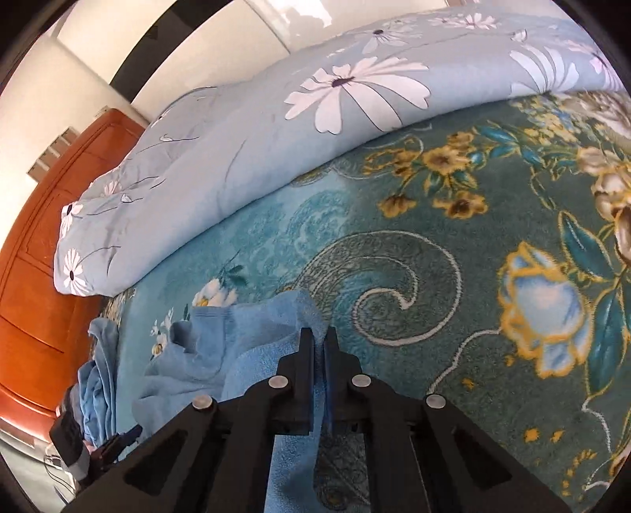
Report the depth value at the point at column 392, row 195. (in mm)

About 196 mm

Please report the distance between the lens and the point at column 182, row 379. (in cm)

About 22.9 cm

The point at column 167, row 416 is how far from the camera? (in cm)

About 21.1 cm

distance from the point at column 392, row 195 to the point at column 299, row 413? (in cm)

About 18.5 cm

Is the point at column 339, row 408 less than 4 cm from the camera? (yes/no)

No

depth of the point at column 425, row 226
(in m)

About 0.167 m

